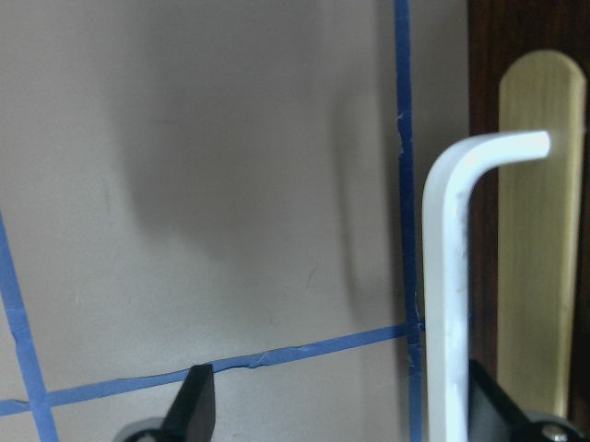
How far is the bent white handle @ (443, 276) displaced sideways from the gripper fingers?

right 36 millimeters

